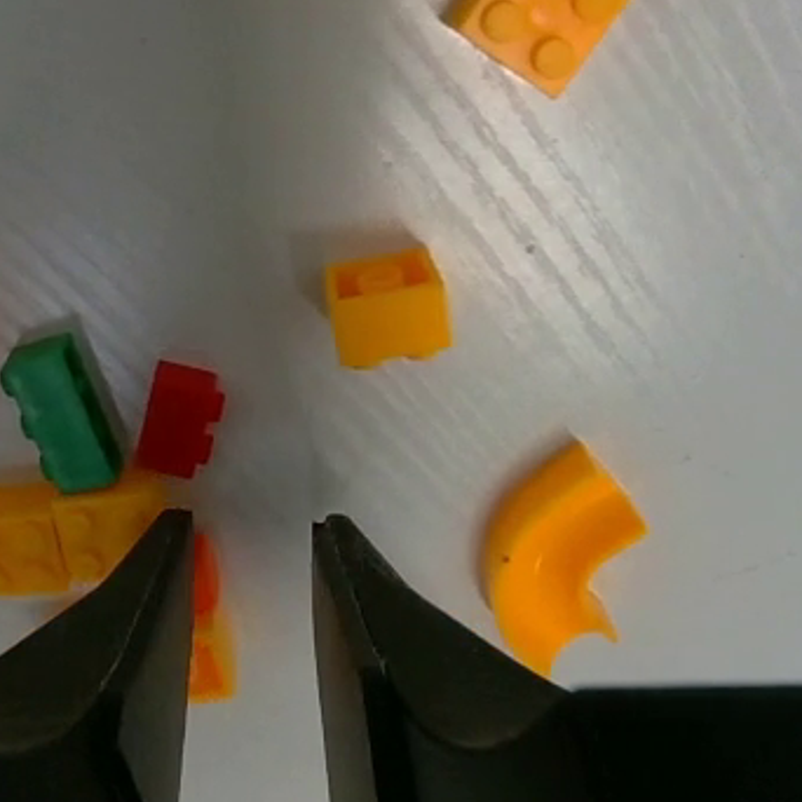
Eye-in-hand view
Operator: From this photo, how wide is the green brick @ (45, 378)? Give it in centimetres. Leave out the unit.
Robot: 1.3
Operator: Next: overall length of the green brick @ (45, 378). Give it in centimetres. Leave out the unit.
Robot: 2.5
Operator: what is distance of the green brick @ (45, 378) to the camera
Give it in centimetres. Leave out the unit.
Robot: 13.9
